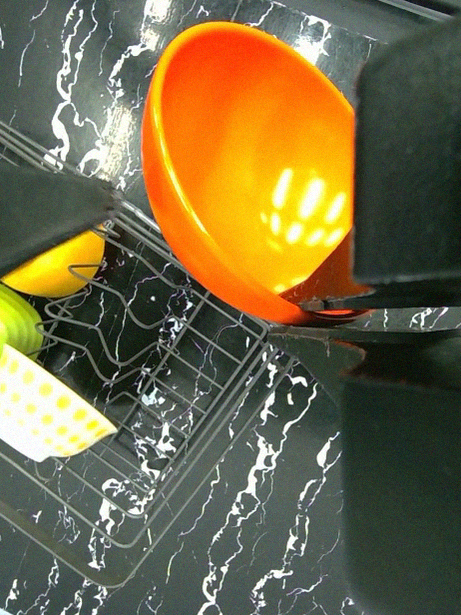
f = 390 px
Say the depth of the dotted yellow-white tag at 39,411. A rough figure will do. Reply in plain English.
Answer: The dotted yellow-white tag at 39,411 appears at a camera distance of 28cm.
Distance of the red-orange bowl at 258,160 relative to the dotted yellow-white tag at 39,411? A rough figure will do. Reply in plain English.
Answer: In the real scene, the dotted yellow-white tag at 39,411 and the red-orange bowl at 258,160 are separated by 24cm, point to point.
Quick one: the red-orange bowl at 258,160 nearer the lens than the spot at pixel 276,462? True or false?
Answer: true
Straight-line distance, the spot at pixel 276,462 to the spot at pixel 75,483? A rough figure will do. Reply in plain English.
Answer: Between the spot at pixel 276,462 and the spot at pixel 75,483, the distance is 22cm.
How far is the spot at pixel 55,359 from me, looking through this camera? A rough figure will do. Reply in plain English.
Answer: From where the picture was taken, the spot at pixel 55,359 is about 40cm away.
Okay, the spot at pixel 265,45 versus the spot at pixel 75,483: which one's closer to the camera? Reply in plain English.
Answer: Of the two, the spot at pixel 265,45 and the spot at pixel 75,483, the one nearest the camera is the spot at pixel 265,45.
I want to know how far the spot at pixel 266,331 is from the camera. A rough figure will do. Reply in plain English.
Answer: Seen from the camera, the spot at pixel 266,331 lies at a depth of 37cm.
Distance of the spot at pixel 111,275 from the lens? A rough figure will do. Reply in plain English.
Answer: The camera's distance to the spot at pixel 111,275 comes out to 39cm.
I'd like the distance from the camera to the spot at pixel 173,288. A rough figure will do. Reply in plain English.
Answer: The camera sees the spot at pixel 173,288 at a depth of 38cm.
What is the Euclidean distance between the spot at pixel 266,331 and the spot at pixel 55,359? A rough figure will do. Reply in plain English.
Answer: The spot at pixel 266,331 and the spot at pixel 55,359 sit about 22cm from each other.
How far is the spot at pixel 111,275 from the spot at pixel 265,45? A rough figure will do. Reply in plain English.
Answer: The distance separating the spot at pixel 111,275 and the spot at pixel 265,45 is roughly 28cm.
